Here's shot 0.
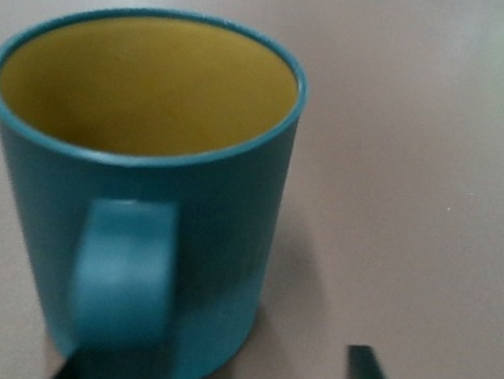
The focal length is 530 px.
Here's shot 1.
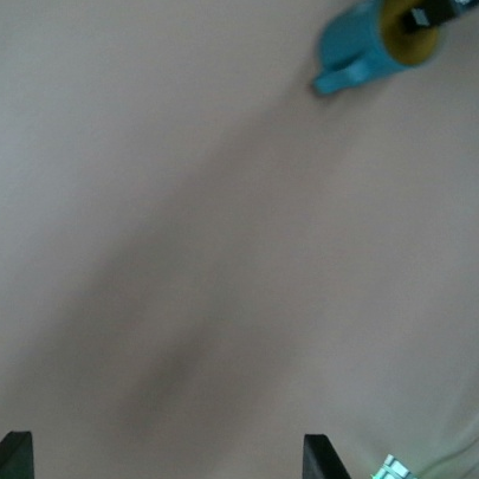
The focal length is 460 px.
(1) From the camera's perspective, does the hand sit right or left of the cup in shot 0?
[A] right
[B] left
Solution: [A]
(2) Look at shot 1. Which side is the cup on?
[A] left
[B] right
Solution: [B]
